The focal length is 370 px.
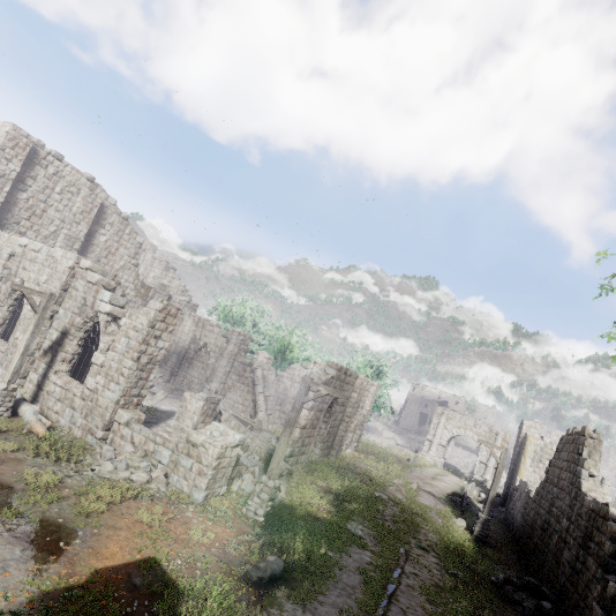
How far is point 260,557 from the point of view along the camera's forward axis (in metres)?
9.15

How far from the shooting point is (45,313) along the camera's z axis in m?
13.7

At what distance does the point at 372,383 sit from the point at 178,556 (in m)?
22.2

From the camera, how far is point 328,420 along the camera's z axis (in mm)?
21767

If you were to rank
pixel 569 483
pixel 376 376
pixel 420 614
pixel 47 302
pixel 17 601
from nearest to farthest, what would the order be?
pixel 17 601 → pixel 420 614 → pixel 47 302 → pixel 569 483 → pixel 376 376

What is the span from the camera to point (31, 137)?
22.1 meters

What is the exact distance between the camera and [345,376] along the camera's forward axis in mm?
22093

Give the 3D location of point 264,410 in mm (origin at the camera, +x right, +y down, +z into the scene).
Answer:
(-3139, 7491, 26327)

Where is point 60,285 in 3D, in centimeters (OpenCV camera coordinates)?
(-1058, -89, 1588)

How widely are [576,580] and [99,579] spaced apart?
14.1 m

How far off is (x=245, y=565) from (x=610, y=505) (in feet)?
37.3

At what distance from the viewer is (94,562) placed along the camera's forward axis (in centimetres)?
707

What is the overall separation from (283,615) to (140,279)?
2904 cm

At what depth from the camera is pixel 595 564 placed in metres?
10.7

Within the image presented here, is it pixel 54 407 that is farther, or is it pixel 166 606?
pixel 54 407

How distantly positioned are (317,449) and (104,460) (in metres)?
12.8

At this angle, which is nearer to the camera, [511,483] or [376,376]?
[511,483]

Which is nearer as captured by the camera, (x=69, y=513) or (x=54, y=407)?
(x=69, y=513)

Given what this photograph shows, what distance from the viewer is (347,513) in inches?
582

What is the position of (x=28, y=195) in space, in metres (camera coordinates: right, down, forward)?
(-17.05, -6.74, 22.93)

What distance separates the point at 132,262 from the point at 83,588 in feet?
90.2

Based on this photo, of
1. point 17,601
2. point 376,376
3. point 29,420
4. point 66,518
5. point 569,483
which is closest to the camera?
point 17,601

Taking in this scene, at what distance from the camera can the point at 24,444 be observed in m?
10.9
